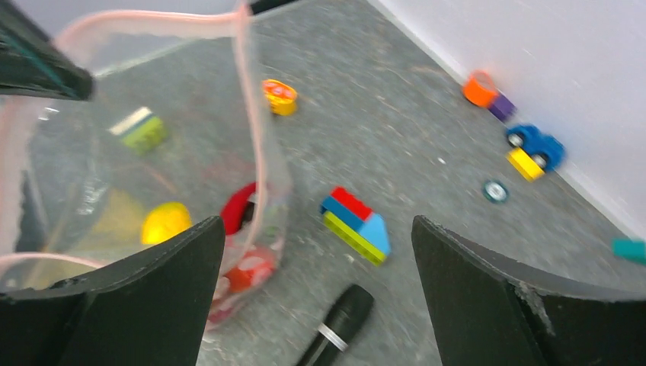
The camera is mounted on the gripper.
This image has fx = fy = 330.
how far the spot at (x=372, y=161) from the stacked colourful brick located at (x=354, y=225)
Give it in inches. About 5.2 in apart.
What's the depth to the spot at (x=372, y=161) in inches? 20.8 in from the camera.
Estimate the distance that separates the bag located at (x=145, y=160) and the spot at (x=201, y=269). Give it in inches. 18.2 in
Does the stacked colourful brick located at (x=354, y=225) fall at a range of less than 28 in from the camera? yes
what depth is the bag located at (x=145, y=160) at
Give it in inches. Maybe 20.2 in.
